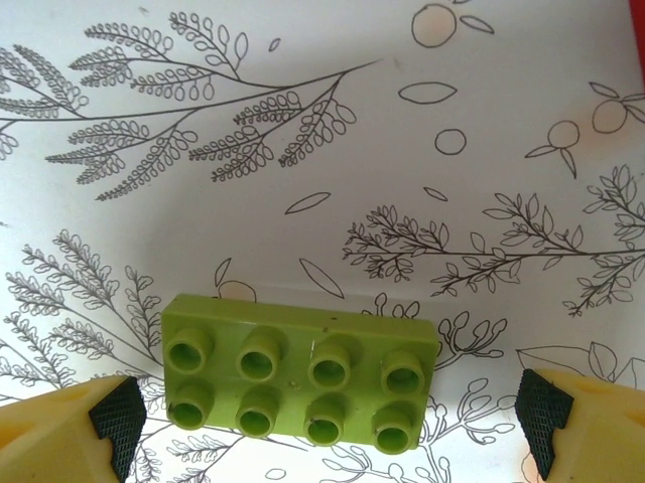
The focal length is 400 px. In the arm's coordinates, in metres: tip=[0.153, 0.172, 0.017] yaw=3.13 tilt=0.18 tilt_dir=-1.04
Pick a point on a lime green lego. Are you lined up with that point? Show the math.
Lime green lego: pixel (300, 373)
Going straight down, the gripper lands at: (330, 390)
Error right in the image ≈ -0.007 m
Error up in the image ≈ 0.005 m
Image right, in the arm's axes = (cos(yaw), sin(yaw)) = (cos(3.13), sin(3.13)) = (-1.000, 0.012)
Image up, in the arm's axes = (-sin(yaw), cos(yaw)) = (-0.012, -1.000)
Move = error right * image right + error up * image up = -0.007 * (-1.000, 0.012) + 0.005 * (-0.012, -1.000) = (0.007, -0.005) m
New position = tip + move = (0.153, 0.172) + (0.007, -0.005) = (0.160, 0.167) m
Distance to move = sqrt(0.007^2 + (-0.005)^2) = 0.009 m
Lined up (within 0.02 m)? 0.009 < 0.02, so yes
